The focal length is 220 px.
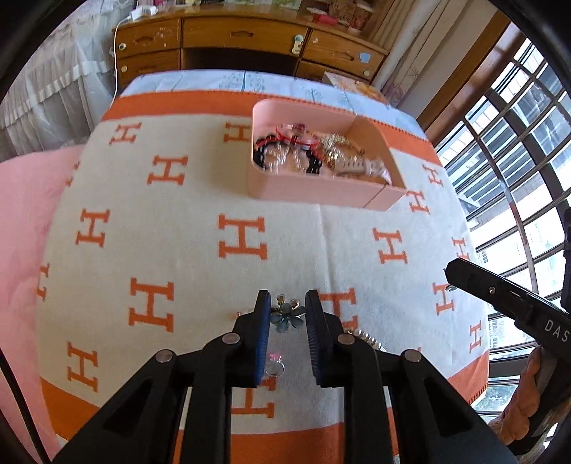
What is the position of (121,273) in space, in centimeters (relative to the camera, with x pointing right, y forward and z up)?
(-15.5, 16.6, -3.0)

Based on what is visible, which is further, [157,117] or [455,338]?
[157,117]

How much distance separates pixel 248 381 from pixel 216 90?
39.1 cm

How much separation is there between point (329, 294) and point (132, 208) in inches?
8.83

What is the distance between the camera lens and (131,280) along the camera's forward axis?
0.550 ft

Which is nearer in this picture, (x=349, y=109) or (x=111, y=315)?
(x=111, y=315)

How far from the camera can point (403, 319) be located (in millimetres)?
213

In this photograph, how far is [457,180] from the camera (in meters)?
1.086

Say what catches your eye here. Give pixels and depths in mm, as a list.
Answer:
- blue flower charm (287, 318): 123 mm
- blanket (200, 199): 213 mm
- pink tray (321, 186): 211 mm

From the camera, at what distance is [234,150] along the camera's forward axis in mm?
248

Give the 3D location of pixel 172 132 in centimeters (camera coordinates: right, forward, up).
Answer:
(-15.0, 24.0, 14.7)

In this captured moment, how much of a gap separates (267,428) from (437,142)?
104.7cm

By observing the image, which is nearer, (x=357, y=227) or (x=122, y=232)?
(x=122, y=232)

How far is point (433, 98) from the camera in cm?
57.6

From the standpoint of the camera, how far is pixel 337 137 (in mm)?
281

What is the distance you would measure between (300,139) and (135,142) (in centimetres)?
22.1

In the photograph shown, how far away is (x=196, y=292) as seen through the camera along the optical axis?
0.179m

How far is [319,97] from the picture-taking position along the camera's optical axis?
0.346m
